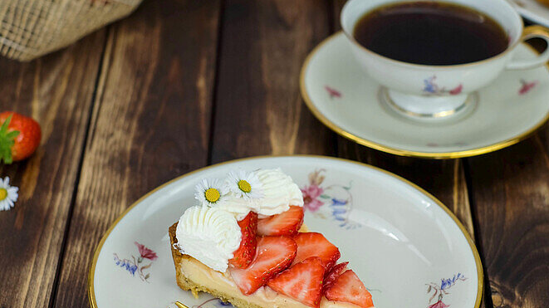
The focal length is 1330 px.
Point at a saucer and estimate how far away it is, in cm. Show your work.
Pixel: (417, 137)
Opposite edges: (303, 97), (548, 119)
Apparent span = √((548 − 303)² + (119 − 97)²) = 246 px
Real span ≈ 14.3 cm
Depth = focal length × real span / apparent span = 1330 × 14.3 / 246 = 77.3 cm
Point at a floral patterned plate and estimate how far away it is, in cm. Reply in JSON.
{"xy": [363, 232], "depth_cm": 67.8}
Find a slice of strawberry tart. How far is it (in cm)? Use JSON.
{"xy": [270, 258], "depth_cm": 64.0}
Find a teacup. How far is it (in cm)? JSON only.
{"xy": [441, 80], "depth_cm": 73.9}
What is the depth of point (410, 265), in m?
0.65
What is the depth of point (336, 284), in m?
0.63
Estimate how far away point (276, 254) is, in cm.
64.1
